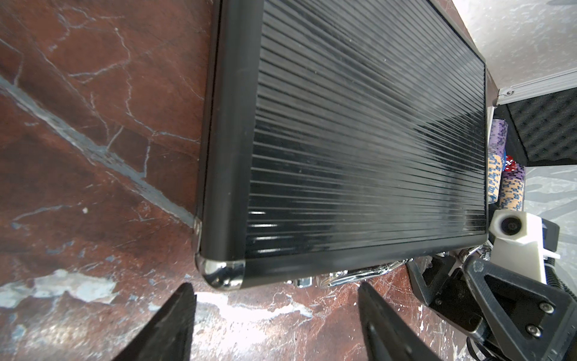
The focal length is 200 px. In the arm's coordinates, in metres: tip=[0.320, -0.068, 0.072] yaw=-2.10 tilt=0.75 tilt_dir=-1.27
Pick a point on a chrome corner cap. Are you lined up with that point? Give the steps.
Chrome corner cap: at (222, 277)
Spot straight below the gripper: (242, 258)
Gap right in the image ≈ -0.031 m
Gap up in the image ≈ 0.015 m, after correcting for the viewing angle (in raw pixels, the point is below the landing spot)
Image right, in the arm's axes = (cos(yaw), sin(yaw)) = (cos(-2.10), sin(-2.10)) = (-0.505, -0.863)
Image up, in the arm's axes = (-sin(yaw), cos(yaw)) = (0.863, -0.505)
Move = gap right × image right + gap up × image up = -0.031 × (-0.505, -0.863) + 0.015 × (0.863, -0.505) = (0.029, 0.019) m
Target = tip + move = (0.320, -0.068) + (0.029, 0.019) = (0.349, -0.049) m
Length of the move = √(0.029² + 0.019²) = 0.035 m
Lined up (within 0.02 m)? 0.035 ≥ 0.02, so no
